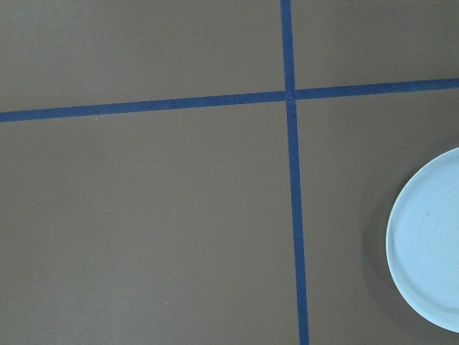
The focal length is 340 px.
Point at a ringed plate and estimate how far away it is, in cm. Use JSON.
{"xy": [430, 245], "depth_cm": 33.9}
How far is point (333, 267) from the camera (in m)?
0.35
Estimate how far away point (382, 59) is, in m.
0.34
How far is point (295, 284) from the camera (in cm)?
35.7
